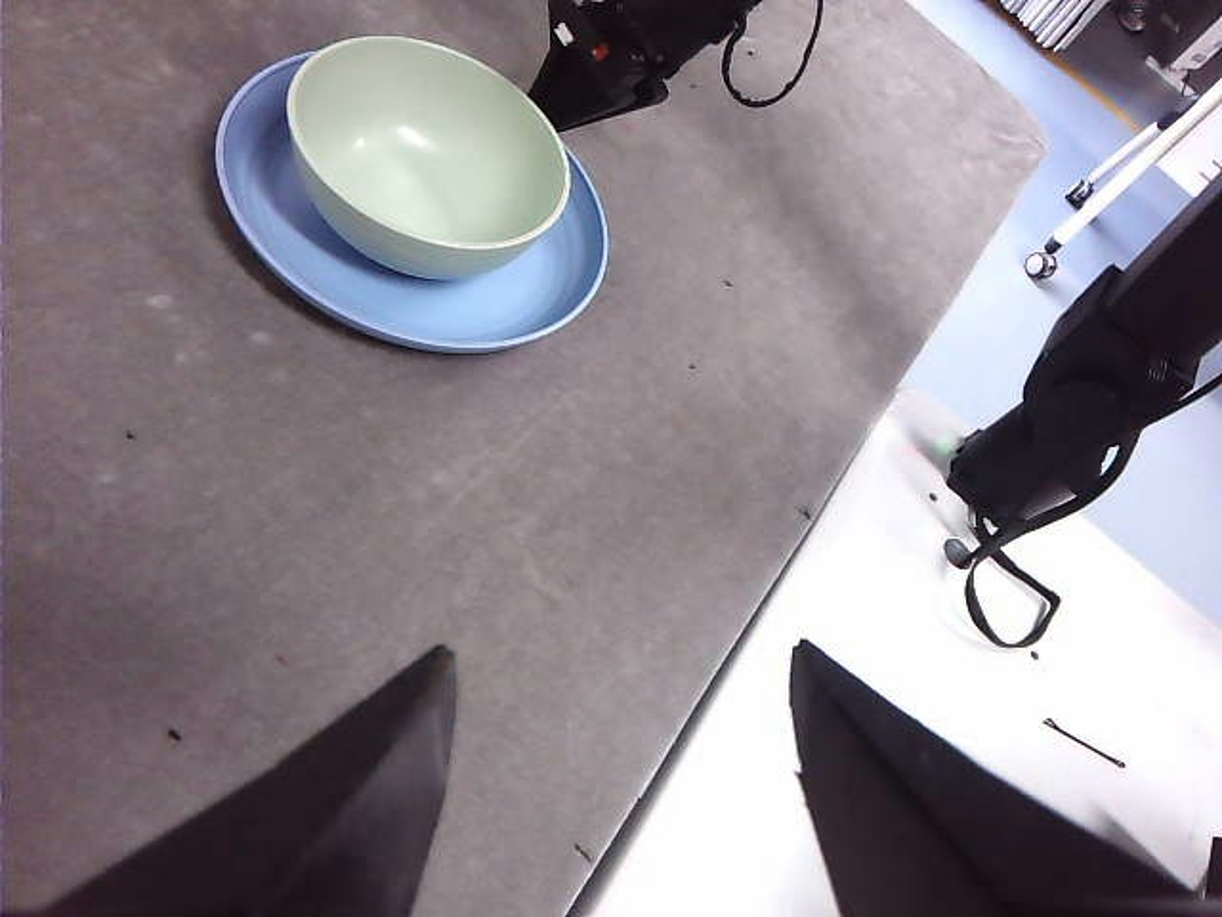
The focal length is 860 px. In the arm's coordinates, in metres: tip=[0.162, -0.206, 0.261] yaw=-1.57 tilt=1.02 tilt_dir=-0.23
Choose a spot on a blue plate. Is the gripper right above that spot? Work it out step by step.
Blue plate: at (461, 316)
Going straight down, the gripper lands at: (390, 916)
Error right in the image: about -0.009 m (measured in the arm's xy plane; from this camera angle, the point appears right of the landing spot)
Error up in the image: about 0.273 m
Image right, in the arm's axes = (cos(yaw), sin(yaw)) = (cos(-1.57), sin(-1.57)) = (0.001, -1.000)
Image up, in the arm's axes = (-sin(yaw), cos(yaw)) = (1.000, 0.001)
Move = error right * image right + error up * image up = -0.009 * (0.001, -1.000) + 0.273 * (1.000, 0.001) = (0.273, 0.009) m
New position = tip + move = (0.162, -0.206) + (0.273, 0.009) = (0.435, -0.197) m
Length of the move = sqrt(0.273^2 + 0.009^2) = 0.273 m
Lined up (within 0.02 m)? 0.273 >= 0.02, so no
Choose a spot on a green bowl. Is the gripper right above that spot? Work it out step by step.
Green bowl: at (424, 155)
Going straight down, the gripper lands at: (390, 916)
Error right in the image: about -0.043 m (measured in the arm's xy plane; from this camera angle, the point appears right of the landing spot)
Error up in the image: about 0.375 m
Image right, in the arm's axes = (cos(yaw), sin(yaw)) = (cos(-1.57), sin(-1.57)) = (0.001, -1.000)
Image up, in the arm's axes = (-sin(yaw), cos(yaw)) = (1.000, 0.001)
Move = error right * image right + error up * image up = -0.043 * (0.001, -1.000) + 0.375 * (1.000, 0.001) = (0.375, 0.043) m
New position = tip + move = (0.162, -0.206) + (0.375, 0.043) = (0.537, -0.163) m
Length of the move = sqrt(0.375^2 + 0.043^2) = 0.377 m
Lined up (within 0.02 m)? 0.377 >= 0.02, so no
